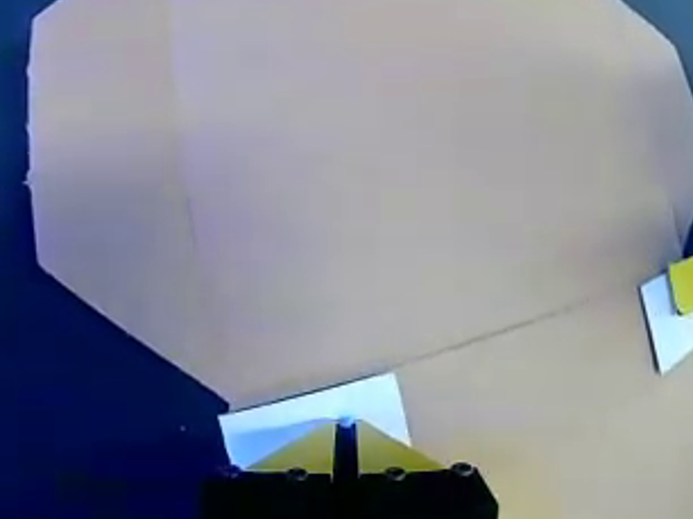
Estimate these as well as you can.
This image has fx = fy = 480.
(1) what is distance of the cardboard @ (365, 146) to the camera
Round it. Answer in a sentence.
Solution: Its depth is about 12 centimetres.
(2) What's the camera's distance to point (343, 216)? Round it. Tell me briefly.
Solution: Around 12 centimetres.
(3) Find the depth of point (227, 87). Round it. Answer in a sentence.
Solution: I'd say 11 centimetres.
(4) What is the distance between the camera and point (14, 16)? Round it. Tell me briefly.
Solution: About 10 centimetres.
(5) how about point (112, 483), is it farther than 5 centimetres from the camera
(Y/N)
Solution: Y
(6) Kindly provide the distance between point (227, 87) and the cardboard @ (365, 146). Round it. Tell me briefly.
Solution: Looks like 4 centimetres.
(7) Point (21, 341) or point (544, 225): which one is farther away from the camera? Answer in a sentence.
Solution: It's point (544, 225).
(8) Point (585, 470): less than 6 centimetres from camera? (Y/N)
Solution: N
